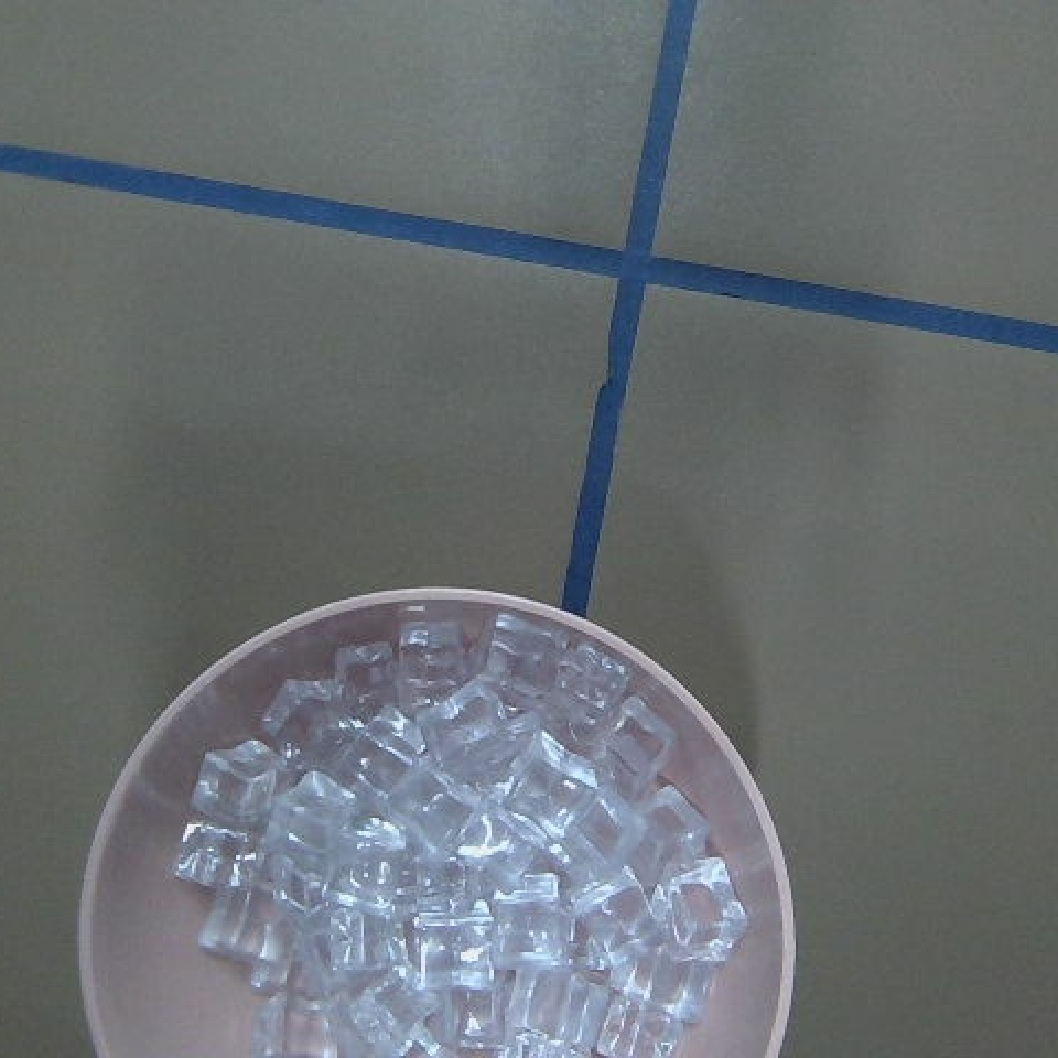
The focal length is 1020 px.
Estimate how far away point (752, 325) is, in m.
0.381
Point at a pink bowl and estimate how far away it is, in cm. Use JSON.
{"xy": [164, 1001], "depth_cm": 31.8}
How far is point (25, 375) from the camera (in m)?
0.384
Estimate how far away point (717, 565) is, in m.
0.382
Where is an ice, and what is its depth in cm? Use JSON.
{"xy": [236, 781], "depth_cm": 33.0}
